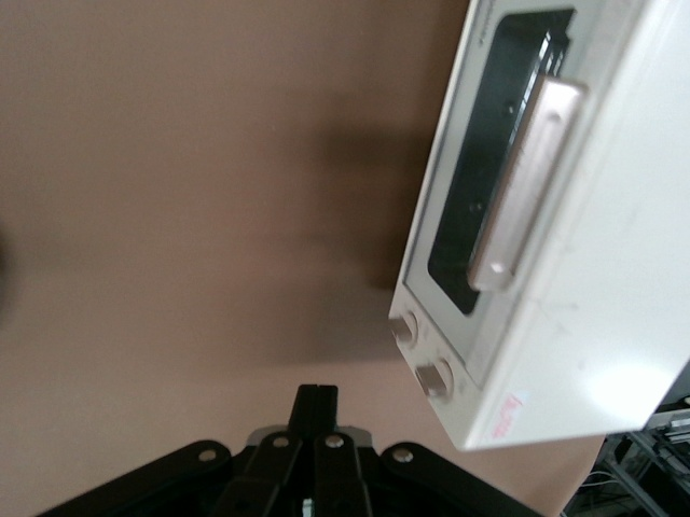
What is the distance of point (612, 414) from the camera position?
1.198ft

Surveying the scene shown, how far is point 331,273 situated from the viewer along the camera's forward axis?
46.1cm

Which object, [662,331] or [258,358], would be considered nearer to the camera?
[662,331]

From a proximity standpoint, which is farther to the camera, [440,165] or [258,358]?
[258,358]

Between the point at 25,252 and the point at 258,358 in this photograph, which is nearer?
the point at 25,252

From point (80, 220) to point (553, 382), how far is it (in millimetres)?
418

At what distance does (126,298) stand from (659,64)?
450 mm

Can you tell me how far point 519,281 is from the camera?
0.897 feet

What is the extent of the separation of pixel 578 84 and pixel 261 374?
0.428 m

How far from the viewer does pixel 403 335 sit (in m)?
0.413

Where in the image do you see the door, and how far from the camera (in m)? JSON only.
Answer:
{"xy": [481, 183], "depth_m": 0.326}

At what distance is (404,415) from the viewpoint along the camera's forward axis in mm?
611

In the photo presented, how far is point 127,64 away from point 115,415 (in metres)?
0.372

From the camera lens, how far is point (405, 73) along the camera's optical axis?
0.385 metres

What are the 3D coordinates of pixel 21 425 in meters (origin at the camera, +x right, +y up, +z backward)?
(-0.350, -0.178, -0.438)

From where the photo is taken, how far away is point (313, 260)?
447 mm

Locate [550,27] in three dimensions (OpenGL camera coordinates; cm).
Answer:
(12.9, 14.9, -26.4)

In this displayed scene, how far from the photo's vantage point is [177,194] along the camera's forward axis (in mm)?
376
